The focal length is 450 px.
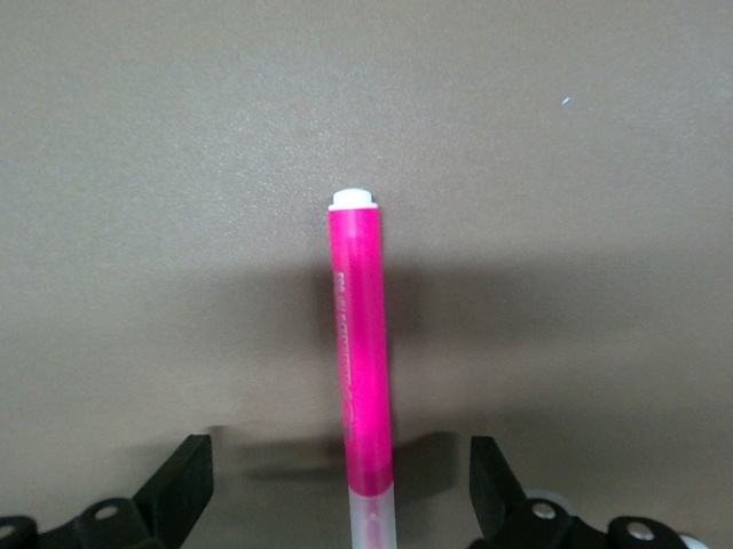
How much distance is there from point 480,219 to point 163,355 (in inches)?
4.46

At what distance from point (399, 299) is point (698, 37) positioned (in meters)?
0.123

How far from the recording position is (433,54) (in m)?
0.137

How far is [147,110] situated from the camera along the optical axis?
0.453 feet

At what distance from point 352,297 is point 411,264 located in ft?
0.078

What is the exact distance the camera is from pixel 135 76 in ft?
0.450

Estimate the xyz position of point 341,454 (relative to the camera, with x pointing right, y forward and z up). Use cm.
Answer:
(-1.0, 15.1, -6.0)

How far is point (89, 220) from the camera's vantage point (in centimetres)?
14.2

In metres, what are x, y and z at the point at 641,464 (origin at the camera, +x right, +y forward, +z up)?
(0.094, 0.151, -0.064)

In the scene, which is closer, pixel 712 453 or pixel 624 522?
pixel 624 522

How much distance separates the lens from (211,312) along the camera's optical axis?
145mm

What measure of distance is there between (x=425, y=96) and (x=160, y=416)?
136 mm

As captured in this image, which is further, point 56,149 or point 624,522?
point 56,149

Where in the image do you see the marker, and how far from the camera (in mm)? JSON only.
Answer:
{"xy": [364, 356], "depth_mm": 135}

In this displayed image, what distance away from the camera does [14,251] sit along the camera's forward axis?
0.468 ft

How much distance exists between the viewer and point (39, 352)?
146 mm

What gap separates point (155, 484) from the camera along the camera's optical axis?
4.65 inches
